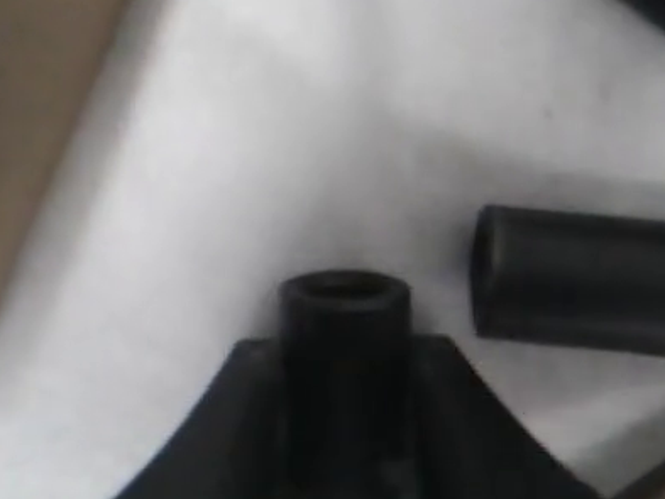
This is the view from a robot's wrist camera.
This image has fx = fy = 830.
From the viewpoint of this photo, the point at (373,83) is 11.5 cm away.
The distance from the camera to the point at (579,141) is 11.7 cm.
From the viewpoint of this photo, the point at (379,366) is 10.6 cm away.
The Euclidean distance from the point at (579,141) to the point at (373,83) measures 3.0 cm.
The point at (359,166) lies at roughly 11.8 cm from the camera.
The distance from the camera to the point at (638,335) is 10.8 cm.
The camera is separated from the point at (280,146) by 11.7 cm.
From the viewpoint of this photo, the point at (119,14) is 11.0 cm away.
